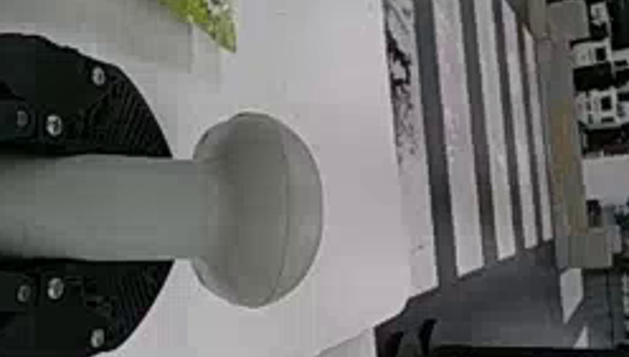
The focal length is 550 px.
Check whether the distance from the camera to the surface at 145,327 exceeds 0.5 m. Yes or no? no
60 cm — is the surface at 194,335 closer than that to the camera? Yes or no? yes
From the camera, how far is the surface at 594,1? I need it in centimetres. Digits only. 796.8
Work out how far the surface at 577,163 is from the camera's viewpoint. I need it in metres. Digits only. 7.019
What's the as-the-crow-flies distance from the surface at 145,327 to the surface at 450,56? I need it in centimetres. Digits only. 330.7
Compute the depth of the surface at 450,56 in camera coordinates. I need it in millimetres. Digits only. 3373
